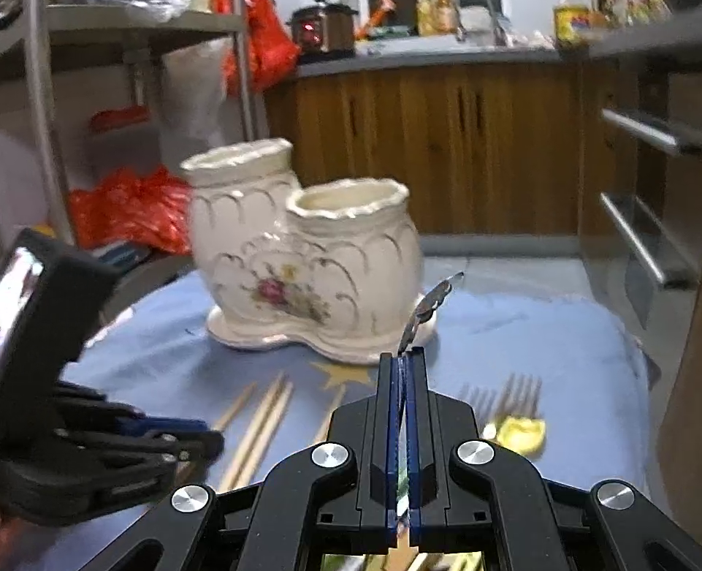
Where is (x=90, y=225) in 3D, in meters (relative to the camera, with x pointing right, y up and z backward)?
(-0.456, 0.095, -0.684)

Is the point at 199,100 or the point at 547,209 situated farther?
the point at 547,209

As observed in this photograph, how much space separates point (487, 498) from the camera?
72 millimetres

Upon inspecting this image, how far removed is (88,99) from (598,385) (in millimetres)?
1130

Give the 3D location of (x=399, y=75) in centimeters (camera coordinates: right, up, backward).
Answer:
(15.9, 74.3, -147.2)

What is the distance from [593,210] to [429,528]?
143.3cm

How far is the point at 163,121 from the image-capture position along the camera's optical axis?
1.113 m

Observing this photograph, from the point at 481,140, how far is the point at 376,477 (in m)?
1.572

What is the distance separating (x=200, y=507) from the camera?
0.069m

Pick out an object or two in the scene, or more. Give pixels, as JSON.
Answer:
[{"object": "thin metal utensil", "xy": [426, 309]}]

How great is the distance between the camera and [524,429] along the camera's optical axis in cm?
22.6

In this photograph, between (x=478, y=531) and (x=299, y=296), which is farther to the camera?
(x=299, y=296)

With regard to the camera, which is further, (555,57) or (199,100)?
(555,57)

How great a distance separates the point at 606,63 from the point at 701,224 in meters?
0.691

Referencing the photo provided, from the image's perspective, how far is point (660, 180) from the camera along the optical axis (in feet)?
2.085

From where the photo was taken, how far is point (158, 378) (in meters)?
0.324

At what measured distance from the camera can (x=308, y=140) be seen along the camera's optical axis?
1.690m

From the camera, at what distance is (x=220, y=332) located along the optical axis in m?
0.345
